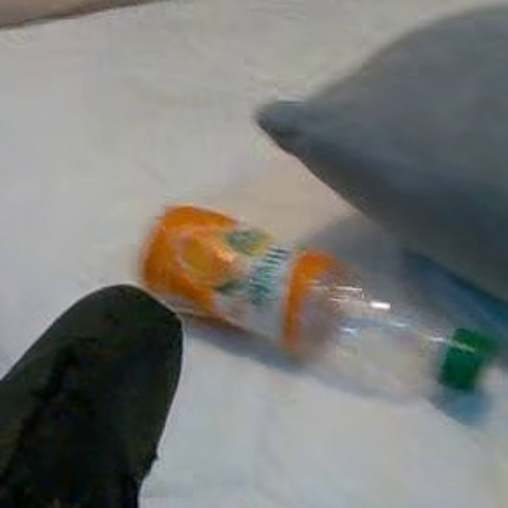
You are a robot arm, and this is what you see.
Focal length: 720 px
i wonder if the bottle is wider than 0.04 m
Yes or no?
Answer: Yes
what depth is the bottle at
In m, please.
Answer: Approx. 0.351 m
Roughly how long would you say the bottle is (m)?
Answer: Approx. 0.179 m
